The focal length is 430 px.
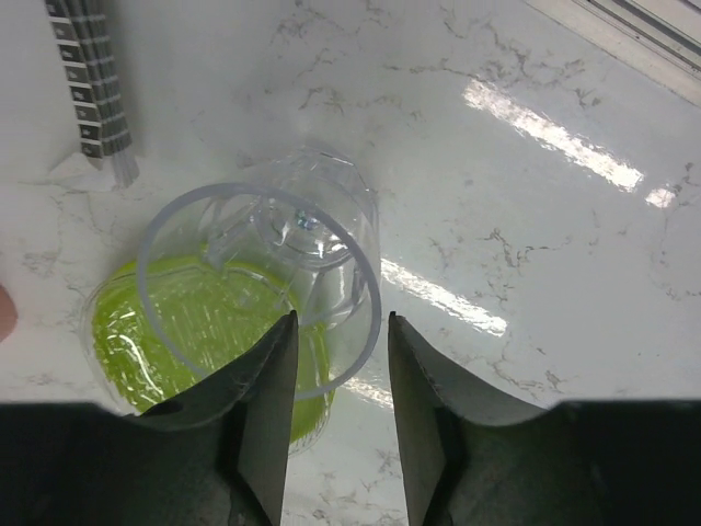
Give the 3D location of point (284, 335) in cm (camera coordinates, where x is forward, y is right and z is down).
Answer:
(11.9, -1.8, 2.0)

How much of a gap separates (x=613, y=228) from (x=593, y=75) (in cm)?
7.2

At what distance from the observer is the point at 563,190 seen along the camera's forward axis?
0.648 feet

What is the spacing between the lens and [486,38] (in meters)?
0.174

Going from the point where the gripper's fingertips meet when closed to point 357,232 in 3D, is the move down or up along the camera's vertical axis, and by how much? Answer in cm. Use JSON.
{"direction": "up", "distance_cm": 3.6}

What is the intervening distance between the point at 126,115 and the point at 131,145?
0.014 meters

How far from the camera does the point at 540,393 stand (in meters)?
0.253

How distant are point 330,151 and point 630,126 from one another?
0.132 metres

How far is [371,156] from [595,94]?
0.321 ft

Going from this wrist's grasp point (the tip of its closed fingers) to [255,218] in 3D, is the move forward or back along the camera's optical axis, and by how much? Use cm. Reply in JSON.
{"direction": "forward", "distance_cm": 6.1}

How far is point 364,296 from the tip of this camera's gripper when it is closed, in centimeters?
7.8

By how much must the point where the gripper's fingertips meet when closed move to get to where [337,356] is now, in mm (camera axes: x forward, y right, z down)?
(86, -4, 30)

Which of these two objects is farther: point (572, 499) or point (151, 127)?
point (151, 127)

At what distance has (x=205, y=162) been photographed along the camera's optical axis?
0.710 ft

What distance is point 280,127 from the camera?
203 mm

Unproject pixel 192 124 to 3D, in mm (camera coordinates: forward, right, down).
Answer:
(208, -76, -68)

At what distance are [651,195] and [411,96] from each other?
0.118 m

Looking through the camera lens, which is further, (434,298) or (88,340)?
(88,340)

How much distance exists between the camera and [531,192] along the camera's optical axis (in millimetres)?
200

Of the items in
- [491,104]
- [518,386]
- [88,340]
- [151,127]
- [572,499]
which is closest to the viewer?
[572,499]

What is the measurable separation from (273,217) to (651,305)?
19.7 centimetres

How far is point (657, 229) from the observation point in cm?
19.9

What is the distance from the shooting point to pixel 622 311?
221 millimetres

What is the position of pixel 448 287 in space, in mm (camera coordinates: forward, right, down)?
(229, 53, 13)

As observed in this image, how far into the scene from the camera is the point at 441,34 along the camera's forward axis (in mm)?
176

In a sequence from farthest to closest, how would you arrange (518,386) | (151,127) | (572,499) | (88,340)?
1. (88,340)
2. (518,386)
3. (151,127)
4. (572,499)

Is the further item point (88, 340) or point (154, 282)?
point (88, 340)
